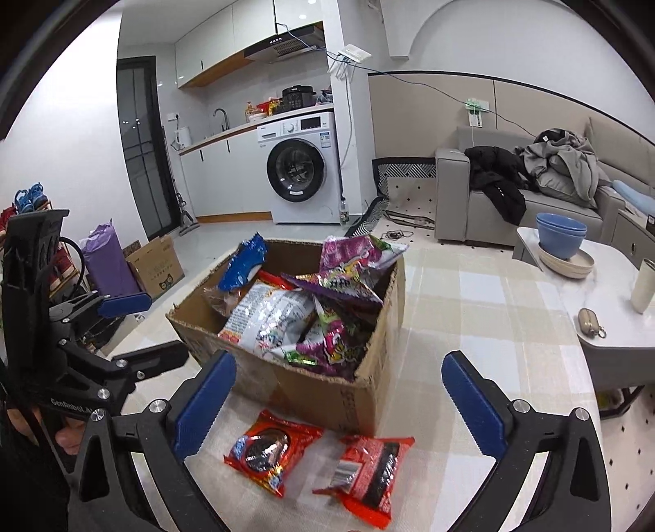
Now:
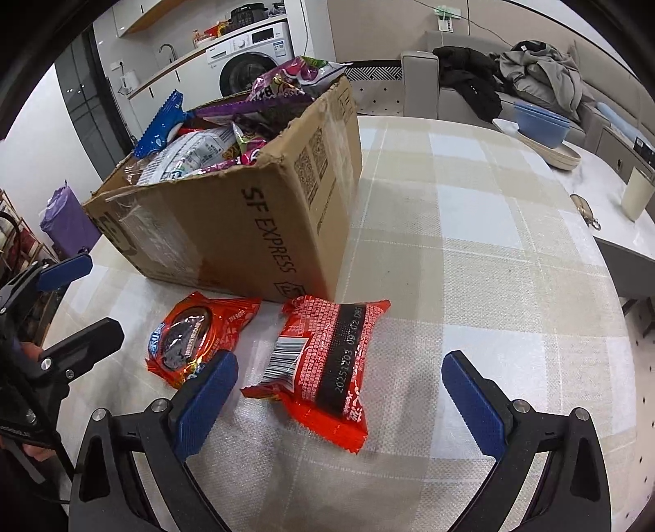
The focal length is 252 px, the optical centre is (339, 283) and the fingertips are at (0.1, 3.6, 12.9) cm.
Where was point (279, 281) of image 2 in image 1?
[343, 424]
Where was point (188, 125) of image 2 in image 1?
[267, 270]
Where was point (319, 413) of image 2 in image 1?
[363, 506]
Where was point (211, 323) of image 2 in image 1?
[289, 443]
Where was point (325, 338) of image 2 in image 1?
[373, 464]
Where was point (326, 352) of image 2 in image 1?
[373, 473]
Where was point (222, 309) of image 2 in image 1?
[297, 434]
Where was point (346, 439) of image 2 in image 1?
[378, 522]
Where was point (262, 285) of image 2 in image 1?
[328, 422]
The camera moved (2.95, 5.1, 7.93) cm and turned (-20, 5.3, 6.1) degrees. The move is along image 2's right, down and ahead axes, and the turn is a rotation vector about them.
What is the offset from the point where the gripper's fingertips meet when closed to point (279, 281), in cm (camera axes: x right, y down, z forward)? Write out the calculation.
Same point in image 1: (343, 424)
Lens distortion: too large to triangulate
Depth by eye ≈ 15.1 cm
Right of the camera = (x - centre x) · depth / focal length = (279 - 339) · 15.1 / 252 = -3.6 cm
Down from the camera = (y - centre y) · depth / focal length = (281 - 283) · 15.1 / 252 = -0.1 cm
From the fingertips = (right, down, depth) - fingertips = (-3.6, -0.1, 15.1) - (0.1, 3.6, 12.9) = (-3.7, -3.7, 2.2) cm
Would closing now pinch that exact spot? no
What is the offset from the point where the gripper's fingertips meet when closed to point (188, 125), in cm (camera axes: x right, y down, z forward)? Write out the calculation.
Same point in image 1: (267, 270)
Lens distortion: too large to triangulate
Depth by eye ≈ 18.0 cm
Right of the camera ≈ -15.0 cm
Down from the camera ≈ -15.8 cm
From the fingertips = (right, down, depth) - fingertips = (-15.0, -15.8, 18.0) - (0.1, 3.6, 12.9) = (-15.1, -19.4, 5.1) cm
Would closing now pinch that exact spot? no
